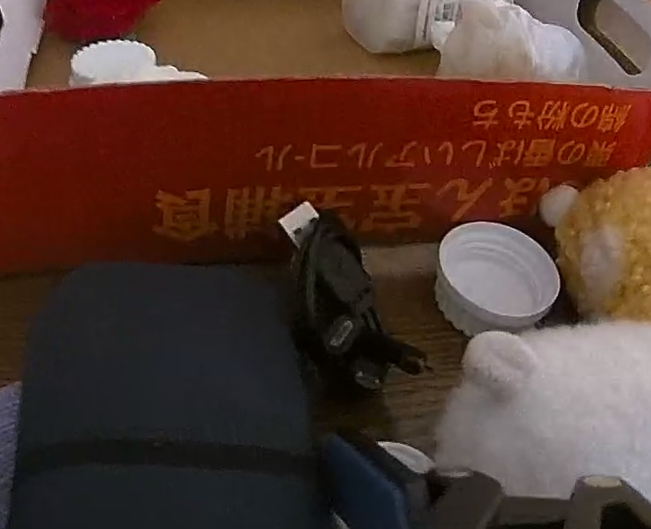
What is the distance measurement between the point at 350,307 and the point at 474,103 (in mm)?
68

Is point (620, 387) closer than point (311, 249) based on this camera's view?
Yes

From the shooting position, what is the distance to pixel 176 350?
15.7 cm

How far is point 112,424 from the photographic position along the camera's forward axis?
137 millimetres

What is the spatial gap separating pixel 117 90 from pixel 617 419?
0.469 ft

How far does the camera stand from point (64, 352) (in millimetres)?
151

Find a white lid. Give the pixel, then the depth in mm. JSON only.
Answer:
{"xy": [499, 279], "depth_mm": 213}

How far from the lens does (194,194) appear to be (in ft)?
0.647

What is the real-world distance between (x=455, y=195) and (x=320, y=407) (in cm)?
8.1

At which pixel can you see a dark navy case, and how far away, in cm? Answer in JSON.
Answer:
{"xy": [162, 372], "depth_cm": 15.0}

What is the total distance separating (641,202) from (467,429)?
0.093 meters

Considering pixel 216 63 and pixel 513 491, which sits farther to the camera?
pixel 216 63

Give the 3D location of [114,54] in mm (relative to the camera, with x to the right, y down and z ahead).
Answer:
(-90, -94, 285)

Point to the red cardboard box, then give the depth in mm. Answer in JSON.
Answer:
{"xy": [310, 178], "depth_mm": 202}

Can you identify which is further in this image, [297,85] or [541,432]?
[297,85]

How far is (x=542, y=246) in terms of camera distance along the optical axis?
24.3 cm

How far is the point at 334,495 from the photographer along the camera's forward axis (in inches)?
5.43

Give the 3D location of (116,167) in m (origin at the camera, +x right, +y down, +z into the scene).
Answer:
(-0.057, -0.027, 0.184)

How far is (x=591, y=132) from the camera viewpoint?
21.2 centimetres

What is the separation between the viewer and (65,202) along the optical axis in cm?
18.9
